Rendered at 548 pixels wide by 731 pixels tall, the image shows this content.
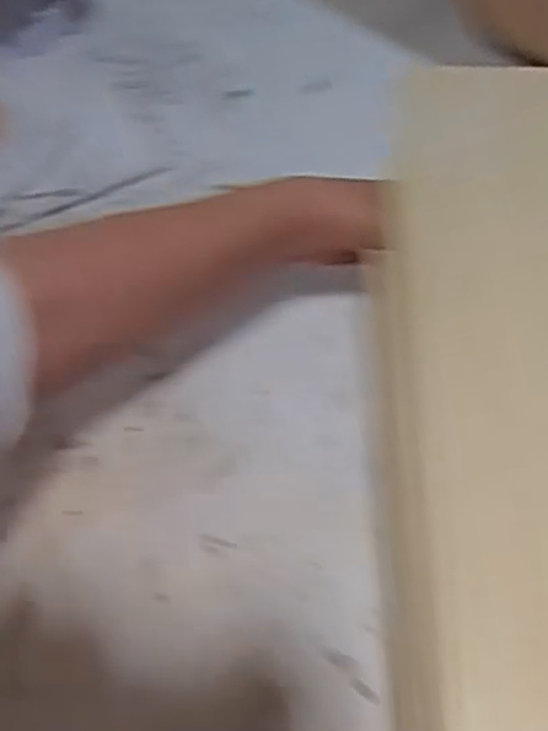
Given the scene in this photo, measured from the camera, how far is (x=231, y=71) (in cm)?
69.4

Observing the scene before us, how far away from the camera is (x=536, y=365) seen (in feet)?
1.647

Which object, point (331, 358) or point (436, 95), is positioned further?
point (331, 358)

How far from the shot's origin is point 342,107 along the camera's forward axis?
0.667m

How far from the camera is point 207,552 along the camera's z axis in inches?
18.15

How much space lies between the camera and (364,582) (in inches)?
17.66

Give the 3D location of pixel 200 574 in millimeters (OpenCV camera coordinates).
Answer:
(-46, 131, 454)

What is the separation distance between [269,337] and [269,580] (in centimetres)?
18.0

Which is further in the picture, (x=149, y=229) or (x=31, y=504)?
(x=31, y=504)

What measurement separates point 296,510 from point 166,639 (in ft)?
0.372

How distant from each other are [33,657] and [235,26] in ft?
1.860

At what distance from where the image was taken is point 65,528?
0.474 m

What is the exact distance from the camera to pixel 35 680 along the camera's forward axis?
426mm

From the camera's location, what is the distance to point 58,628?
44.2 centimetres

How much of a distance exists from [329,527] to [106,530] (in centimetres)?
14.3

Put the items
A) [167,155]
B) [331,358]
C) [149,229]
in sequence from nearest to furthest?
[149,229] → [331,358] → [167,155]

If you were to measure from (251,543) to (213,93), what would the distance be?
0.422 m

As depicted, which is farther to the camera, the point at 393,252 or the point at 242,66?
the point at 242,66

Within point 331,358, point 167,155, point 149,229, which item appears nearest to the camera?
point 149,229

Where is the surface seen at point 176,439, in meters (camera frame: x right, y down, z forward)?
(-0.066, 0.051, 0.503)

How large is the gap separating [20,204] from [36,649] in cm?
34.7

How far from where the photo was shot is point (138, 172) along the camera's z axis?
658 mm

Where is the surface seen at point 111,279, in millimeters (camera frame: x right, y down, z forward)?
(-88, -46, 414)
